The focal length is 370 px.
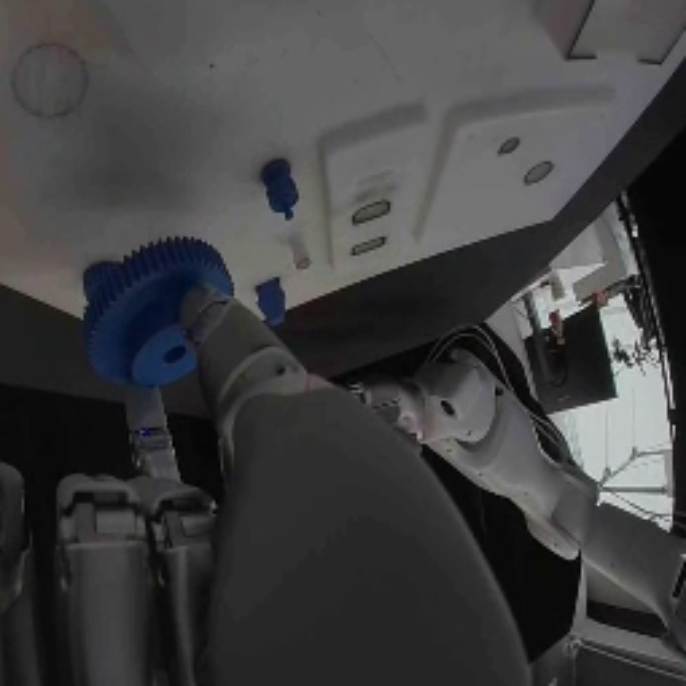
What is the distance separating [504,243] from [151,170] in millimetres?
342

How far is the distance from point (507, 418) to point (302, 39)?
44.7 centimetres

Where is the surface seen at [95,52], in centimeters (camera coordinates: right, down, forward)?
(-6.4, -7.3, 7.9)

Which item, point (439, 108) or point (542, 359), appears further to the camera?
point (542, 359)

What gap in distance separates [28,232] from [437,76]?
182 millimetres

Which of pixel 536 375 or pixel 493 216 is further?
pixel 536 375

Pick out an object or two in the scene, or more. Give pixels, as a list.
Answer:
- gear (154,310)

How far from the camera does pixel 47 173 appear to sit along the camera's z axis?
0.326ft

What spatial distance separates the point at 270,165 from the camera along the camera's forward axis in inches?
6.27

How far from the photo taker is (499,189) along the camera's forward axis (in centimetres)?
24.2

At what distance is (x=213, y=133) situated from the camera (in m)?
0.130

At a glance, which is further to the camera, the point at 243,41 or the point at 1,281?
the point at 1,281

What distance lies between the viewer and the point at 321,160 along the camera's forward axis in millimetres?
167

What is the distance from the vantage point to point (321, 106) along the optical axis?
0.468ft

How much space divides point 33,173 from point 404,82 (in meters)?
0.148

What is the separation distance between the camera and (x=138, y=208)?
0.466 feet

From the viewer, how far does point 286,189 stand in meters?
0.160

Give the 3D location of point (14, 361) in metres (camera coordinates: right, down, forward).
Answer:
(-0.236, -0.001, 0.191)
